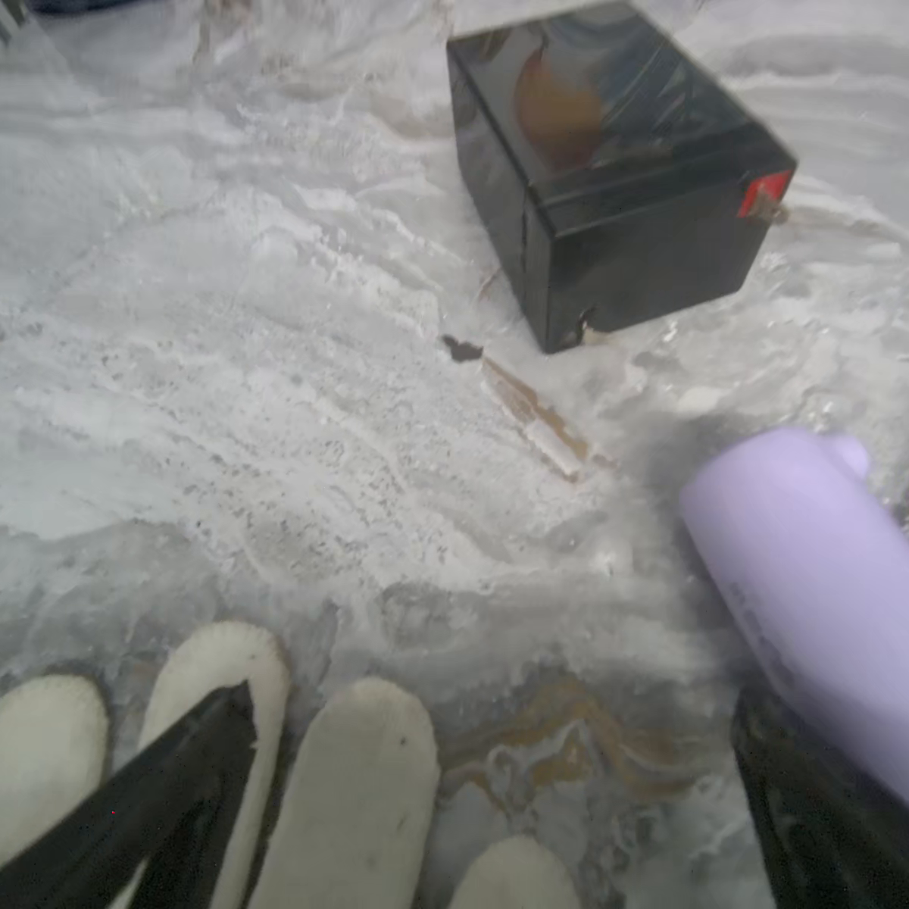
Input: How far should you strafe to line up with the black box located at (626, 178)? Reply in plain English.
Output: 3.6 cm to the right or so.
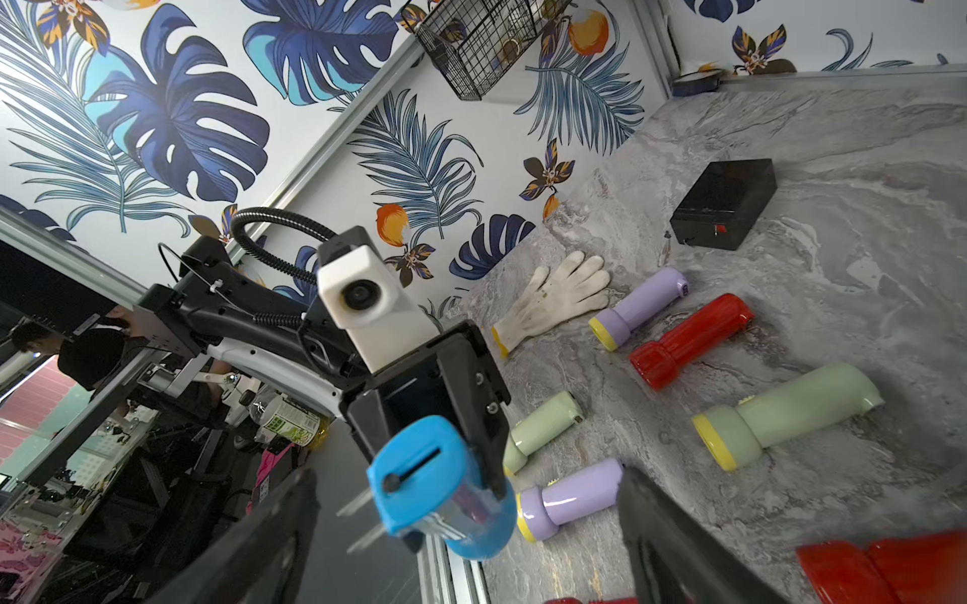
Input: How far should you strafe to line up with the red flashlight located at (660, 359)? Reply in plain English.
Output: 20.1 cm to the right or so.
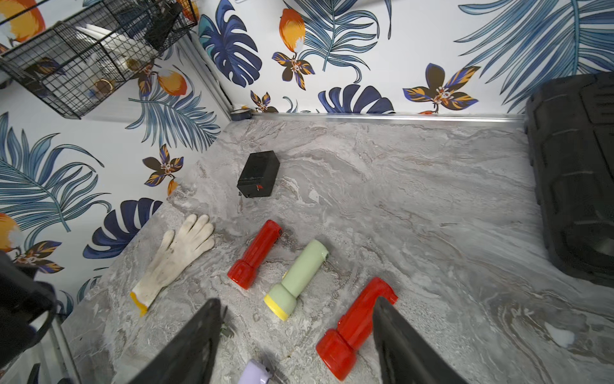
Input: How far should you strafe to line up with the red flashlight located at (342, 340)? Reply in plain English.
Output: 5.4 cm to the right or so.
